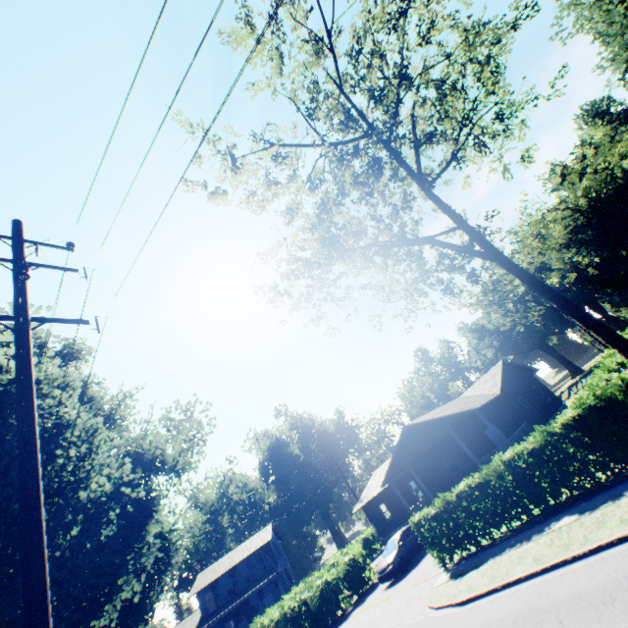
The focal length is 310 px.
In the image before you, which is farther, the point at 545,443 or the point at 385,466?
the point at 385,466

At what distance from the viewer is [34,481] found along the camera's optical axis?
387 cm

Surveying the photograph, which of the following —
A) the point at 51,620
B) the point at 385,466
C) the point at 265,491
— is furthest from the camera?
the point at 265,491

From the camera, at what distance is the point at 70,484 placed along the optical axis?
13555 millimetres

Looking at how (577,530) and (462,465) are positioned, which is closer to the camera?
(577,530)

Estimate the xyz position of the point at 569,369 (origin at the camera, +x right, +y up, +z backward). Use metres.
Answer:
(60.75, -13.18, -74.62)

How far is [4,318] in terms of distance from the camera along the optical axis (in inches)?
213

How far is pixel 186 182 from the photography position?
15078mm

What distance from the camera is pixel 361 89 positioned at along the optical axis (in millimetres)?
13820

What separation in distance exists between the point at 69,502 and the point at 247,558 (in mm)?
35719

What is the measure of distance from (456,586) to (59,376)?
1756 cm

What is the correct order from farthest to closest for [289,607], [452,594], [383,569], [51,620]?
[289,607] > [383,569] > [452,594] > [51,620]

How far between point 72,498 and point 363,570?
19.2m

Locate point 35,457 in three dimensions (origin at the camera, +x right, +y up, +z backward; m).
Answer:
(-3.59, -1.86, -4.05)

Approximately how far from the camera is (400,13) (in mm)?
12211

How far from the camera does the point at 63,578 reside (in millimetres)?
15539

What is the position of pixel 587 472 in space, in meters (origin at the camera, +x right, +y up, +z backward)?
(8.98, -5.21, -10.32)

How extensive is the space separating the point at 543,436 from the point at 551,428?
1.34ft

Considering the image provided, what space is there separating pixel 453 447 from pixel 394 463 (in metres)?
5.71

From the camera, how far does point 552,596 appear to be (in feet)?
23.4

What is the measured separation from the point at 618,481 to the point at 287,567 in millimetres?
49486

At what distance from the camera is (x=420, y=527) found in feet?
47.2

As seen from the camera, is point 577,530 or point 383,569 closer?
point 577,530
